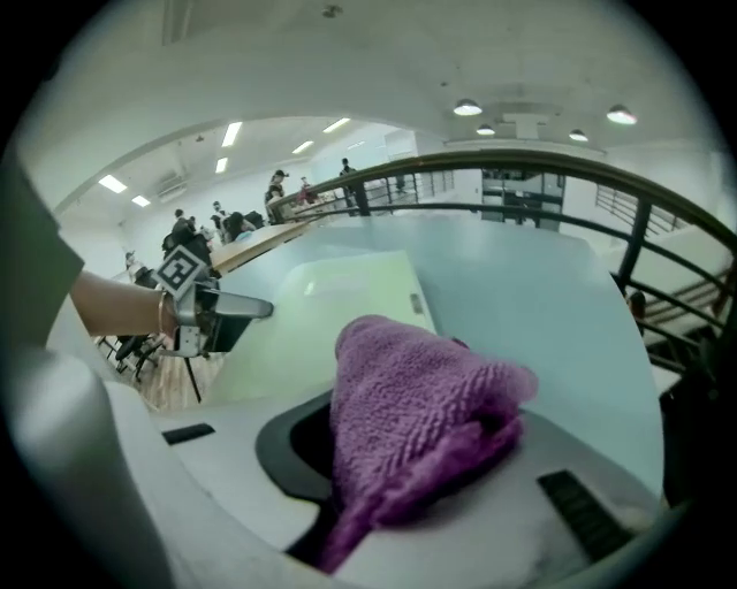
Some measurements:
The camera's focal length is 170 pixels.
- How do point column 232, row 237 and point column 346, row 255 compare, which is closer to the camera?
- Point column 346, row 255.
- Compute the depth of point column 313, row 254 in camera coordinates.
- 60.8 cm.
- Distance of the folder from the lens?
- 19.3 cm.
